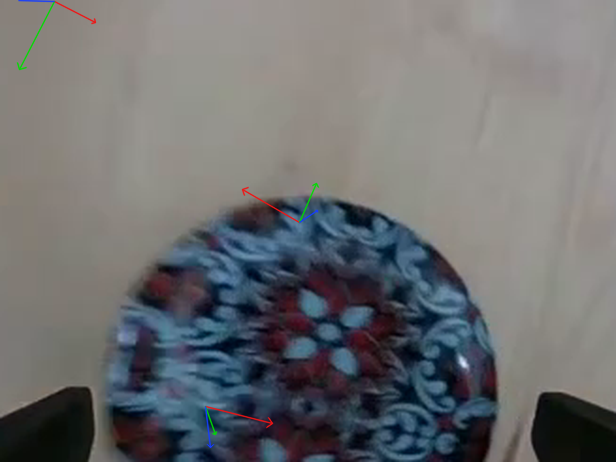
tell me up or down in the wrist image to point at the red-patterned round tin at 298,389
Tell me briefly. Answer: It has to go up to point at the red-patterned round tin at 298,389.
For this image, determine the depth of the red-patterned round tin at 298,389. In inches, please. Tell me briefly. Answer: 3.7 inches from the camera.
